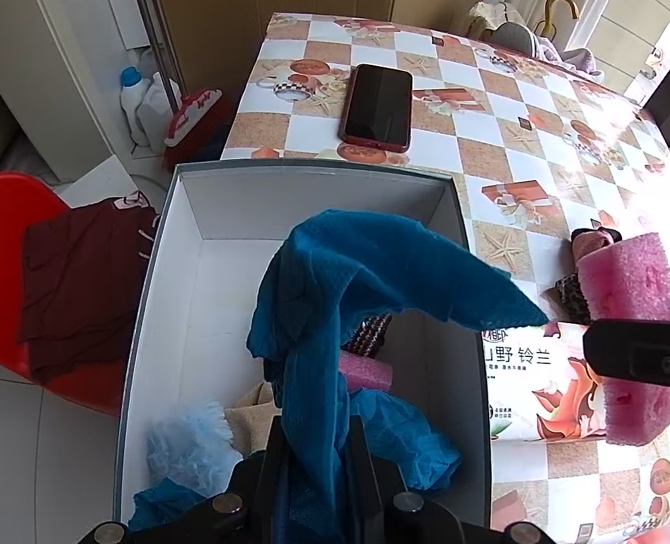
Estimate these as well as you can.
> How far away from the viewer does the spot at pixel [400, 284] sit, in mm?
roughly 92 millimeters
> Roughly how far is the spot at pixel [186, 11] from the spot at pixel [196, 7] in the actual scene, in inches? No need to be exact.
roughly 1 inch
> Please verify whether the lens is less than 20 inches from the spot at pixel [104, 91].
no
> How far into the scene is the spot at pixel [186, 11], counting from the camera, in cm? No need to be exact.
roughly 68 centimeters
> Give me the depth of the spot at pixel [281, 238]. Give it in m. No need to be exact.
roughly 0.35 meters
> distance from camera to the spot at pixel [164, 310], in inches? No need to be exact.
roughly 10 inches
